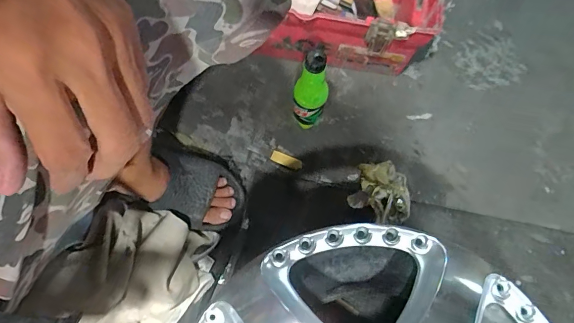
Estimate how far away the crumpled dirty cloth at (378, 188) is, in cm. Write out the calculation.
Endpoints: (346, 198), (410, 198)
Physical size ≈ 10.9 cm
Size in pixels = 410 − 346 = 64 px
Focal length ≈ 380 px
Depth = focal length × physical size / size in pixels = 380 × 10.9 / 64 = 64.7 cm
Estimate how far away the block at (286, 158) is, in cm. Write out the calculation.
Endpoints: (271, 154), (301, 167)
Physical size ≈ 6.1 cm
Size in pixels = √((301 − 271)² + (167 − 154)²) = 33 px
Depth = focal length × physical size / size in pixels = 380 × 6.1 / 33 = 70.2 cm
